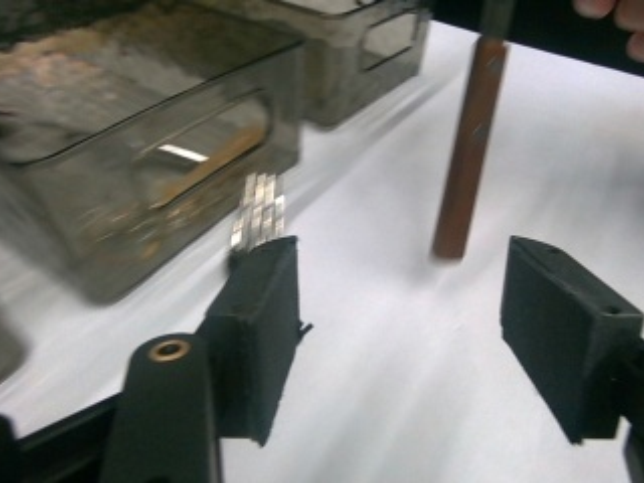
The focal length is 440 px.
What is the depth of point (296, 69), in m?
0.23
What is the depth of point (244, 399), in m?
0.07
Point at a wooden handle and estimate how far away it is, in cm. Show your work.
Position in the image: (492, 49)
Opposite edges: (446, 258), (493, 38)
Apparent span = sqrt((493 - 446)^2 + (258 - 38)^2) = 225 px
Physical span ≈ 9.8 cm
Distance = focal length * physical span / apparent span = 440 * 9.8 / 225 = 19.2 cm
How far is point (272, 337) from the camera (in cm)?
7.8
